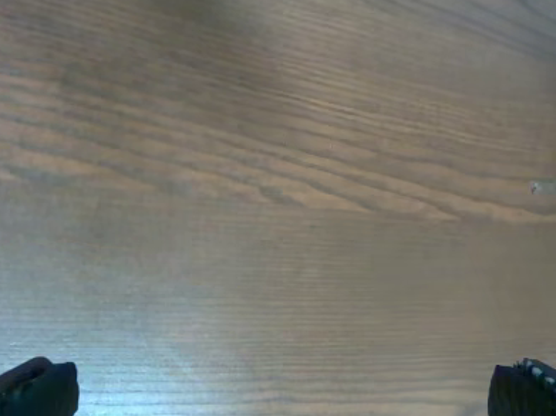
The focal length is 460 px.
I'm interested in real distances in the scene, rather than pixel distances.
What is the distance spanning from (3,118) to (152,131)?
0.10 metres

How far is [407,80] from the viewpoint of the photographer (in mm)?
437

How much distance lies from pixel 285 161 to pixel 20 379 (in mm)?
309

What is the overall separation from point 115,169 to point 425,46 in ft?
1.03

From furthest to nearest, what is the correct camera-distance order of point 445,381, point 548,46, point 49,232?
point 548,46, point 445,381, point 49,232

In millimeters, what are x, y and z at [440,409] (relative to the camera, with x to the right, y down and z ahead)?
(151, 188, 420)

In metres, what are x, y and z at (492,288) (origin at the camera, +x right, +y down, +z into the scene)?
(0.216, 0.082, 0.458)

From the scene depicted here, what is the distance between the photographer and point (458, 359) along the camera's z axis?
0.43m

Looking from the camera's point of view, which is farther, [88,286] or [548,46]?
[548,46]

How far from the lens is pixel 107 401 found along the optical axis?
1.024ft

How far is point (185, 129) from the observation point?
1.148ft

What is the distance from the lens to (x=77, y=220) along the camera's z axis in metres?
0.32

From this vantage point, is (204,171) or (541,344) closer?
(204,171)

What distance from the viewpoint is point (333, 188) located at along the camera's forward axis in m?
0.40

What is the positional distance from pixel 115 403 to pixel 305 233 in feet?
0.62

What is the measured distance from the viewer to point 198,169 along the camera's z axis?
1.152 ft

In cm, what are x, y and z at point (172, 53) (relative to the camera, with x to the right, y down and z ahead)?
(-7.9, -11.6, 35.2)

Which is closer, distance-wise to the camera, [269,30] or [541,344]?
[269,30]

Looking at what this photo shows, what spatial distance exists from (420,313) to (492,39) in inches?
11.78

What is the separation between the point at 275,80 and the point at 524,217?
0.30m

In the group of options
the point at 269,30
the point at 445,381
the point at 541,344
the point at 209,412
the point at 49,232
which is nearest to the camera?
the point at 49,232

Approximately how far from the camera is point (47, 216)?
1.013ft

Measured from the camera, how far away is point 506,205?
18.71 inches
